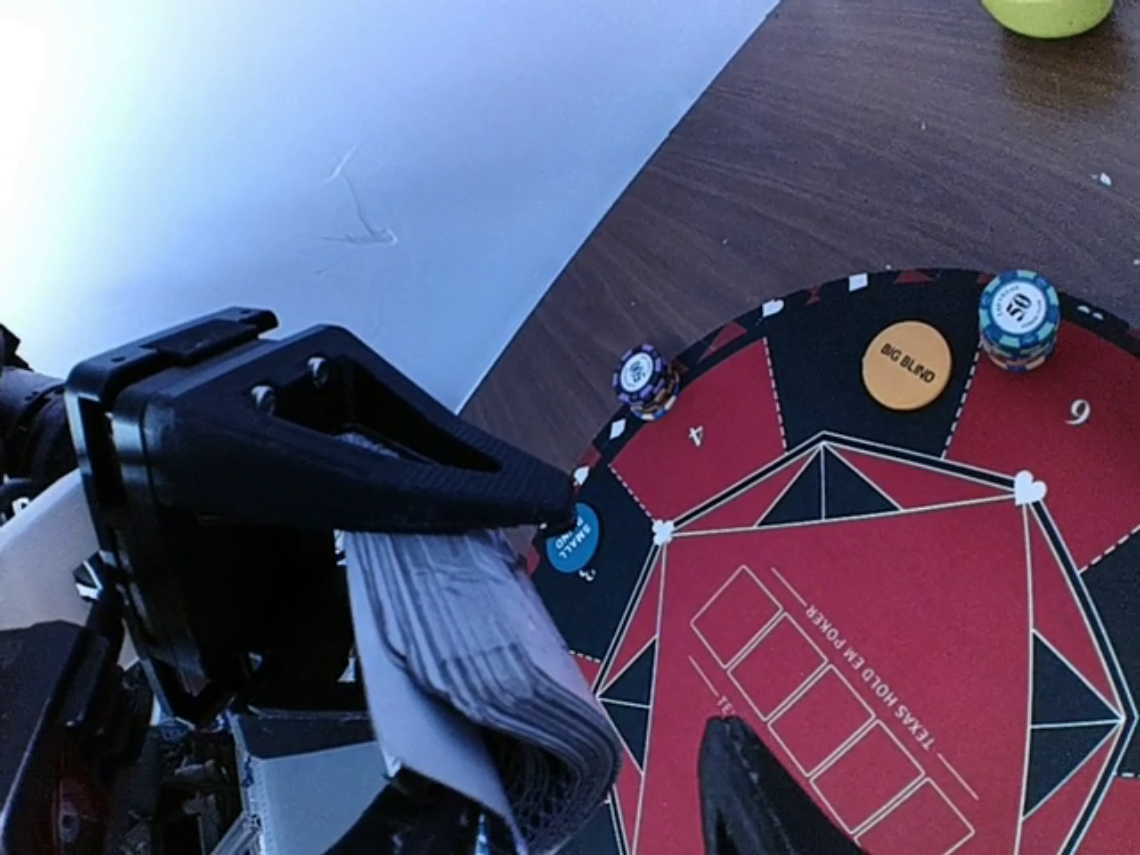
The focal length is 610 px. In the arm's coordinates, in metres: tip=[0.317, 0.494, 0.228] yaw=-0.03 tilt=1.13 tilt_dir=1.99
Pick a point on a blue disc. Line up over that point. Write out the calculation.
Blue disc: at (572, 551)
Going straight down, the gripper lands at: (588, 747)
Error right in the picture: about -0.195 m
Error up in the picture: about 0.134 m
Picture right, in the arm's axes = (cos(yaw), sin(yaw)) = (cos(-0.03), sin(-0.03)) = (1.000, -0.030)
Picture up, in the arm's axes = (-sin(yaw), cos(yaw)) = (0.030, 1.000)
Move = error right * picture right + error up * picture up = -0.195 * (1.000, -0.030) + 0.134 * (0.030, 1.000) = (-0.191, 0.140) m
Goal = tip + move = (0.317, 0.494) + (-0.191, 0.140) = (0.126, 0.634) m
Distance to move = sqrt((-0.191)^2 + 0.140^2) = 0.237 m
Lined up to begin with (within 0.02 m)? 0.237 >= 0.02, so no
